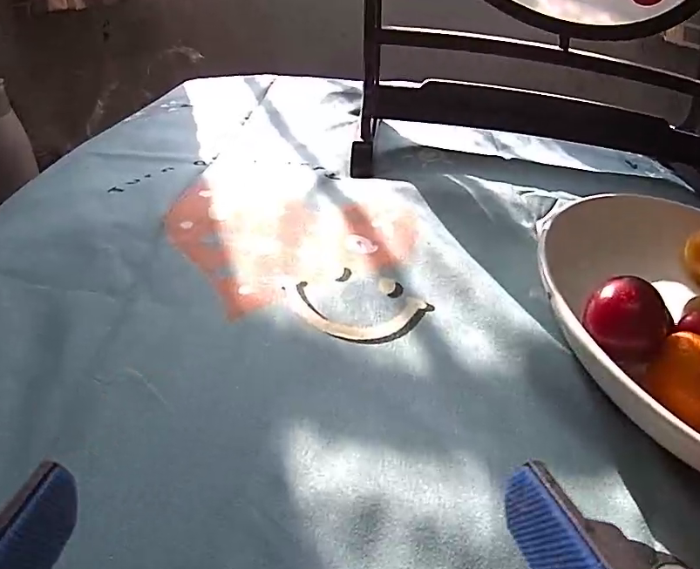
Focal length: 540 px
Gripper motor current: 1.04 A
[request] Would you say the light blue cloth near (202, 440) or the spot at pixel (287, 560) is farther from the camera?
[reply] The light blue cloth near (202, 440)
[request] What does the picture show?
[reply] A sunlit table with a light blue cloth printed with a smiley face, a white bowl of red and orange fruit on the right, and a dark frame behind it.
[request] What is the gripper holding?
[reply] Nothing; it's empty.
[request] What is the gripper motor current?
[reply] 1.04 A
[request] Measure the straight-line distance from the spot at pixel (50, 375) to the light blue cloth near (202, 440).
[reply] ~8.3 cm
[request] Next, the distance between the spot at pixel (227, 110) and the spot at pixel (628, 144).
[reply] ~40.6 cm
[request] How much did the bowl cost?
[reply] Can't tell from the photo.
